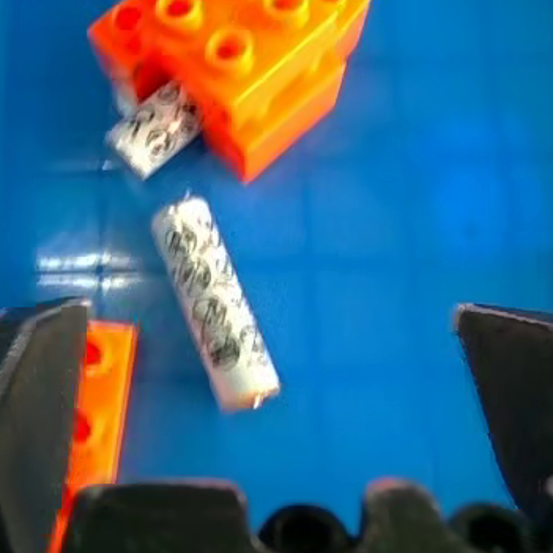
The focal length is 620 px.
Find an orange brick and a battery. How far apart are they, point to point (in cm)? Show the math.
Orange brick: pixel (235, 41), depth ≈ 13.7 cm
Battery: pixel (213, 300), depth ≈ 14.3 cm
Gap in the image plane ≈ 5.7 cm
Depth gap = 14.3 − 13.7 = 0.6 cm
Distance = √(gap in the image plane² + depth gap²) = √(5.7² + 0.6²) = 5.7 cm
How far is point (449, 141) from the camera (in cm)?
16.9
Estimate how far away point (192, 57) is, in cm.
13.9
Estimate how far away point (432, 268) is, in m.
0.162
